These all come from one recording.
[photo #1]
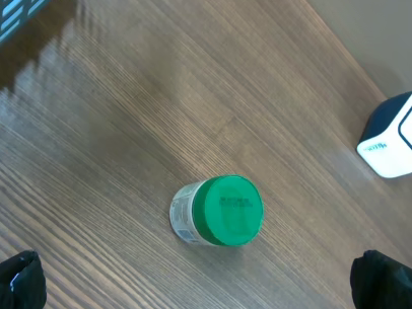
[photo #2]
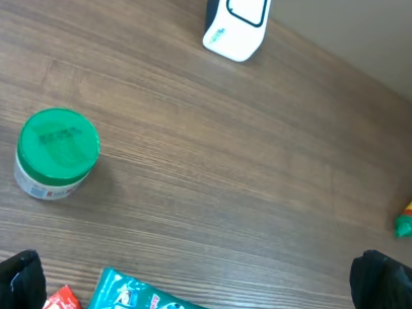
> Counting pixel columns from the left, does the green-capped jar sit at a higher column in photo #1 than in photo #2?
yes
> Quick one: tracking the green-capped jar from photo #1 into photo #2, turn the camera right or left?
left
